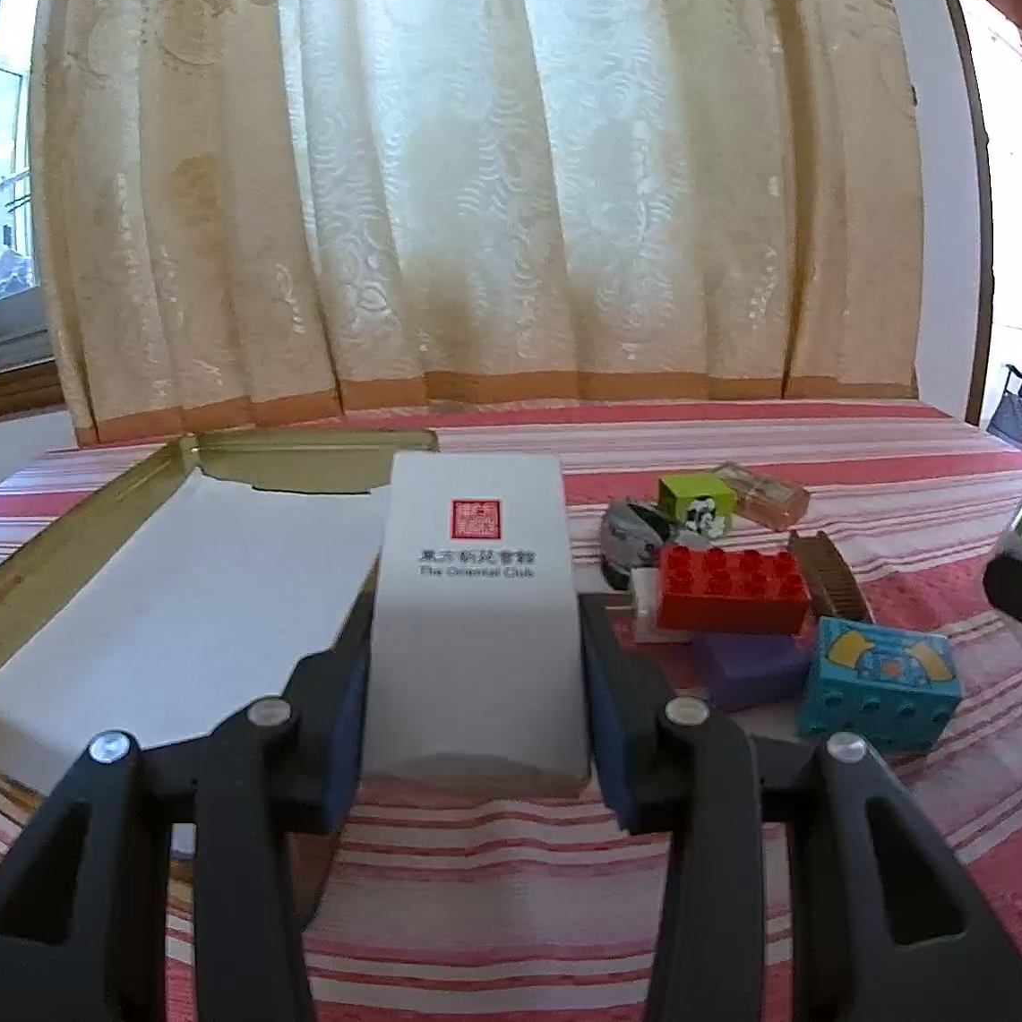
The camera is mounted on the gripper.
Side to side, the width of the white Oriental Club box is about 4 cm.
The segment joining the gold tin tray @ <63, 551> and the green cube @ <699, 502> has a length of 36 cm.
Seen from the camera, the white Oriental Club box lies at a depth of 10 cm.
